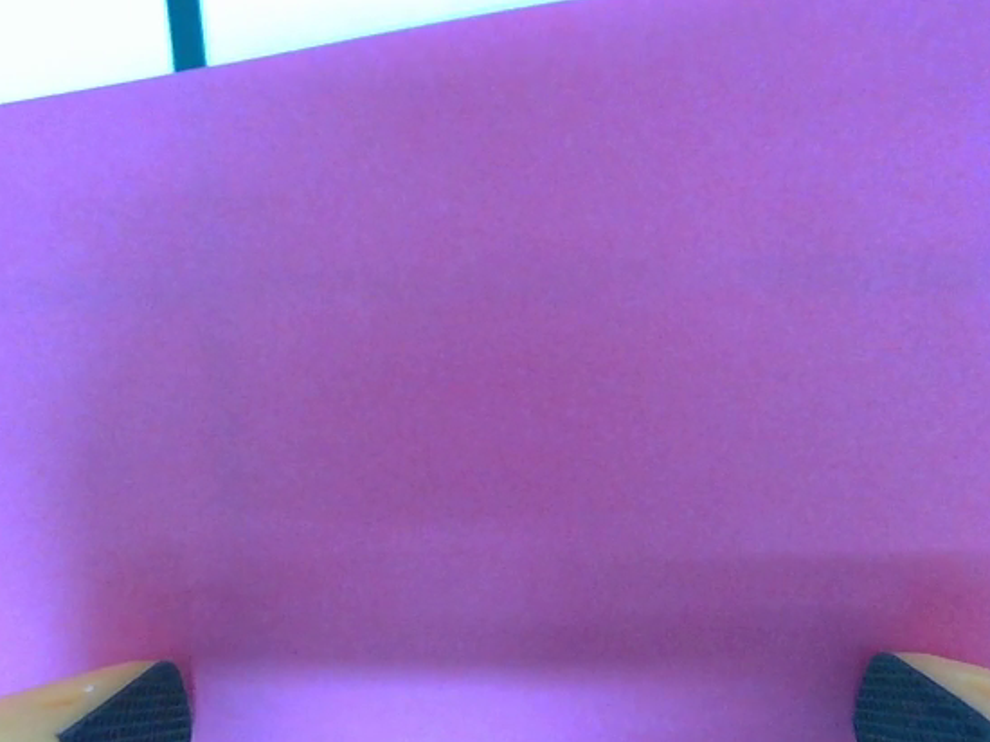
**Report the horizontal and vertical correction that brings the gripper in line with the sheet located at [524, 353]. In millimetres, please.**
0 millimetres to the right and 42 millimetres up

**How far past the fingertips, in the pointing direction, is the sheet located at [524, 353] in millimetres?**
About 14 millimetres

